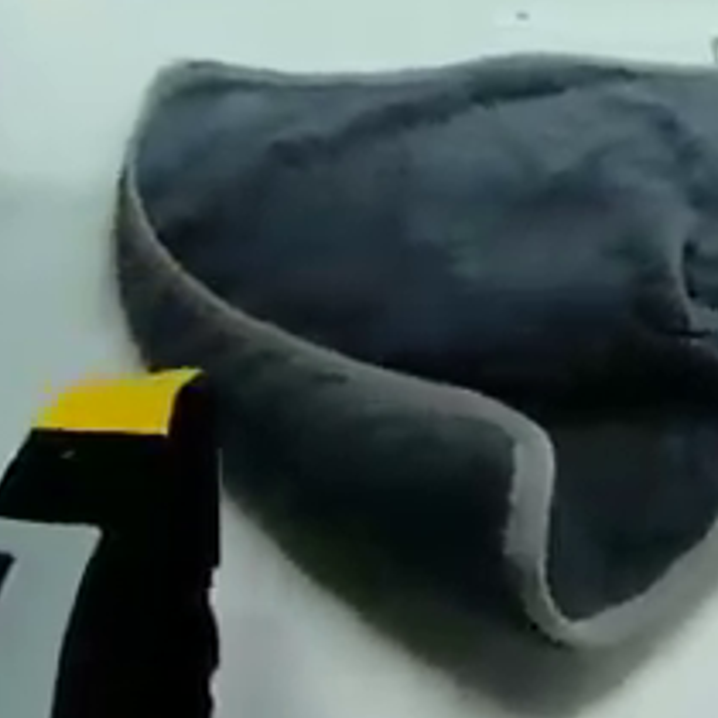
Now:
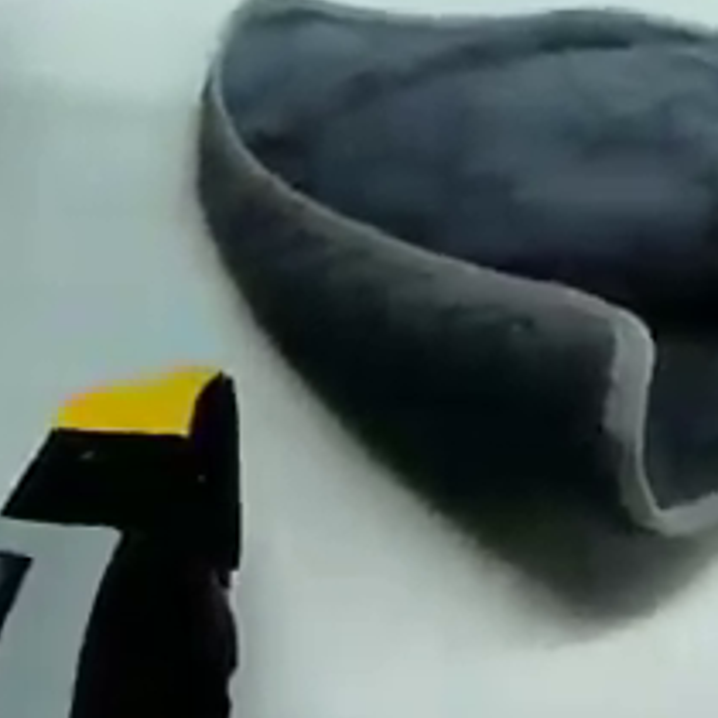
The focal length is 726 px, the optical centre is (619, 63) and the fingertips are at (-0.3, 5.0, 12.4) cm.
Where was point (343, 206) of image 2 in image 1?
[255, 304]
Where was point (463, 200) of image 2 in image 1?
[381, 282]
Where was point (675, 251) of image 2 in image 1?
[599, 331]
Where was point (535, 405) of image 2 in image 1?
[445, 520]
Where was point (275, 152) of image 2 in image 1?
[191, 240]
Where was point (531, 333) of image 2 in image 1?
[432, 448]
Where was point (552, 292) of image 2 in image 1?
[455, 397]
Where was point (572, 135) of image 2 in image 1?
[499, 197]
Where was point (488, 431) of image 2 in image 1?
[406, 540]
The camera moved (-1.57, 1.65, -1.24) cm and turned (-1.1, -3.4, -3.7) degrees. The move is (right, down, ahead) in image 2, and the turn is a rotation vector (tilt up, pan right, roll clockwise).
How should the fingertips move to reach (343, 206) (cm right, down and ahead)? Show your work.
Same point in image 1: (255, 304)
Lens distortion: too large to triangulate
Depth by eye ≈ 22.4 cm
Right of the camera ≈ -9.1 cm
Down from the camera ≈ 4.7 cm
From the fingertips = (right, down, depth) − fingertips = (-9.1, 4.7, 22.4) − (-0.3, 5.0, 12.4) = (-8.8, -0.3, 10.0) cm
Between the fingers? no
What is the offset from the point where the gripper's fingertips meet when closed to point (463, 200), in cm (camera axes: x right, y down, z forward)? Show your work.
Same point in image 1: (381, 282)
Lens distortion: too large to triangulate
Depth by eye ≈ 24.5 cm
Right of the camera ≈ -5.4 cm
Down from the camera ≈ 4.7 cm
From the fingertips = (right, down, depth) − fingertips = (-5.4, 4.7, 24.5) − (-0.3, 5.0, 12.4) = (-5.1, -0.3, 12.1) cm
Between the fingers? no
